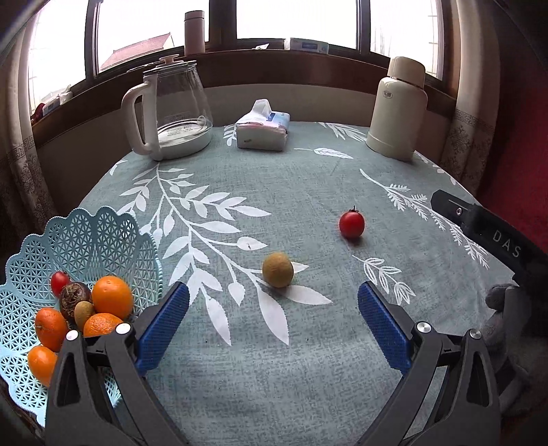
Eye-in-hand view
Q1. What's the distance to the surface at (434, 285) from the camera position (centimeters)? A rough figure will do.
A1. 17cm

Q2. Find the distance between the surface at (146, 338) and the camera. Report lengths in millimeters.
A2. 63mm

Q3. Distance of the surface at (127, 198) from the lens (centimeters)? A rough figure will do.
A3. 25cm

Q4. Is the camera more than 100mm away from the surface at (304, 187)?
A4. yes

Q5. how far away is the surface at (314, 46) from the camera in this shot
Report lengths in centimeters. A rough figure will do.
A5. 47cm

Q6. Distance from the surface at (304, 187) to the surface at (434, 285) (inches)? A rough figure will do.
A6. 8in

